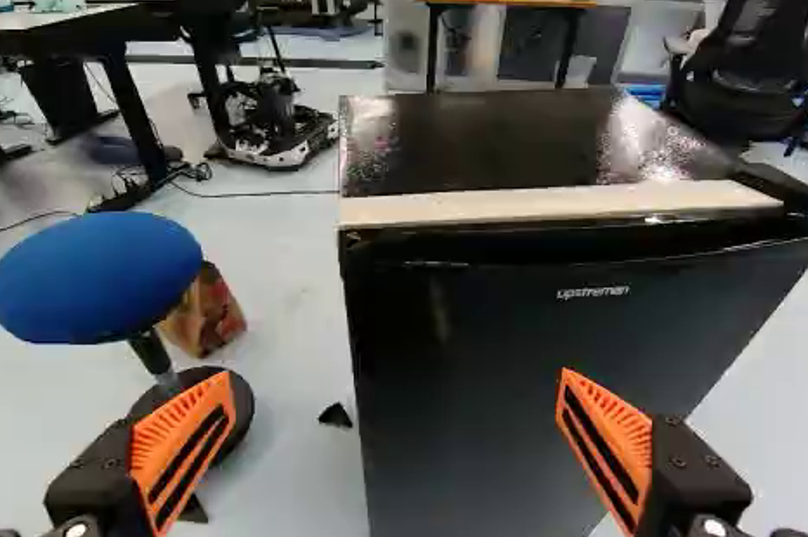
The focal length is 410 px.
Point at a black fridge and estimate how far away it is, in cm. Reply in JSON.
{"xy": [531, 395], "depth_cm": 48.6}
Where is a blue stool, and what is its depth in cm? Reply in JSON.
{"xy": [96, 279], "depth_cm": 60.9}
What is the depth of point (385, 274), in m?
0.352
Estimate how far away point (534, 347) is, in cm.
42.8
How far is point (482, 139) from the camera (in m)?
0.495
